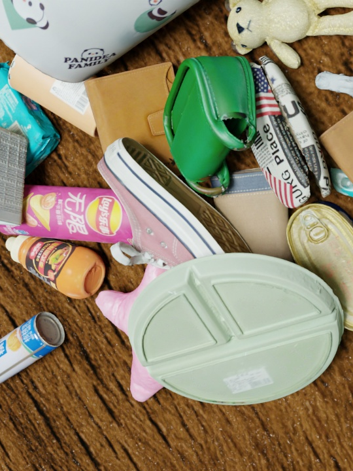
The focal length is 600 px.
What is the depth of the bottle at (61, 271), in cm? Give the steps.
Edges: (8, 238), (101, 285)
Physical span ~ 13.8 cm
Span in the image = sqrt((101 - 8)**2 + (285 - 238)**2) = 104 px
Depth = focal length * physical span / span in the image = 600 * 13.8 / 104 = 79.6 cm
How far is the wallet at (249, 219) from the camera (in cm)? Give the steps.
Edges: (231, 175), (291, 261)
Physical span ~ 12.0 cm
Span in the image = sqrt((291 - 231)**2 + (261 - 175)**2) = 105 px
Depth = focal length * physical span / span in the image = 600 * 12.0 / 105 = 68.6 cm
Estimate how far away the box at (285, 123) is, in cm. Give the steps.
Edges: (262, 58), (324, 197)
Physical span ~ 15.9 cm
Span in the image = sqrt((324 - 262)**2 + (197 - 58)**2) = 152 px
Depth = focal length * physical span / span in the image = 600 * 15.9 / 152 = 62.8 cm
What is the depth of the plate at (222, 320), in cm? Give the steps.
Edges: (128, 328), (343, 328)
Physical span ~ 22.8 cm
Span in the image = 343 - 128 = 215 px
Depth = focal length * physical span / span in the image = 600 * 22.8 / 215 = 63.6 cm
